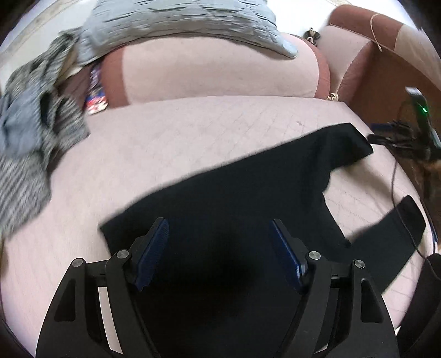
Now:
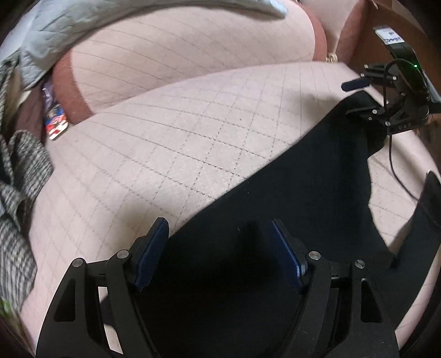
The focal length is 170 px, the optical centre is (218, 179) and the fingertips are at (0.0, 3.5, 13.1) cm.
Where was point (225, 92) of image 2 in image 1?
[234, 109]
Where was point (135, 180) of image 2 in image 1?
[148, 163]
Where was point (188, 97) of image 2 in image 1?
[206, 108]
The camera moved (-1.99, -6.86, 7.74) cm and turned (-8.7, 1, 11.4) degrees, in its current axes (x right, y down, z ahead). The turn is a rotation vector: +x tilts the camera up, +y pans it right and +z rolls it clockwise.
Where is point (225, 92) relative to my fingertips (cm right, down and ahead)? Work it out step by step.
Match in image 1: (234, 109)
Lens distortion: too large to triangulate
Estimated depth ≈ 25.4 cm
Right of the camera ≈ 1.2 cm
Down from the camera ≈ -14.4 cm
Offset = (right, down, depth) − fingertips = (1.2, -14.4, 25.4) − (0.0, 3.5, 13.1) = (1.2, -17.9, 12.3) cm
Between the fingers? no
